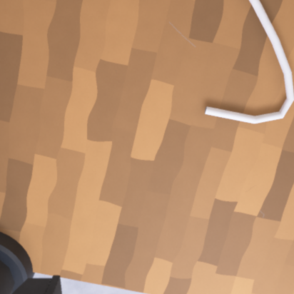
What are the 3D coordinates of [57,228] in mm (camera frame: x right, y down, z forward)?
(-85, 78, 407)

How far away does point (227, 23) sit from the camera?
0.334m

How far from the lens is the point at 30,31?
34.3cm

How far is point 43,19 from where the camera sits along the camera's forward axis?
33.9 cm

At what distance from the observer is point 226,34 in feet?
1.106

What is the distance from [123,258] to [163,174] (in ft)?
0.322

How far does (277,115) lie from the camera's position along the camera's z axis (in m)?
0.353

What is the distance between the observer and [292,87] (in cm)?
34.4

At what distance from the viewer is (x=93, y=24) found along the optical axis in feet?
1.111

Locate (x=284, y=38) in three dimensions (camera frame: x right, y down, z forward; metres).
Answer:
(0.111, -0.087, 0.337)

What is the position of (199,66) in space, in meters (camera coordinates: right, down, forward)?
(0.043, -0.066, 0.347)

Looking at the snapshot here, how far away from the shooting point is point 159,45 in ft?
1.124

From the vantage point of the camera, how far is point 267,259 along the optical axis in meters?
0.412

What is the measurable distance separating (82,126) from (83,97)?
0.025 m

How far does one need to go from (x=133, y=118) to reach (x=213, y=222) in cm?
12.8
